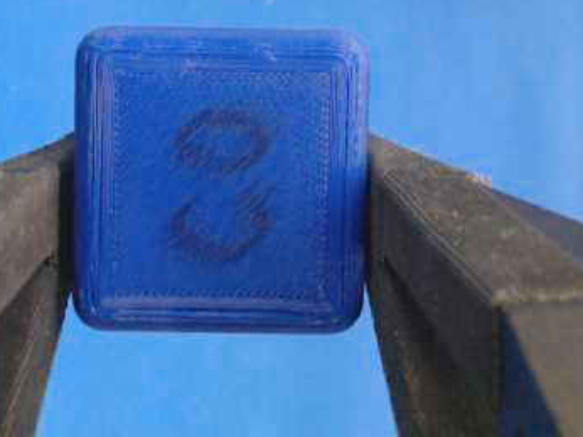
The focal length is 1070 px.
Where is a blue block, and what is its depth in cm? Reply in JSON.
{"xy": [224, 139], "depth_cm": 13.6}
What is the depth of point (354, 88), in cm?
13.6
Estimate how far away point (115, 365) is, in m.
0.31
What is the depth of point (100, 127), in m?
0.14
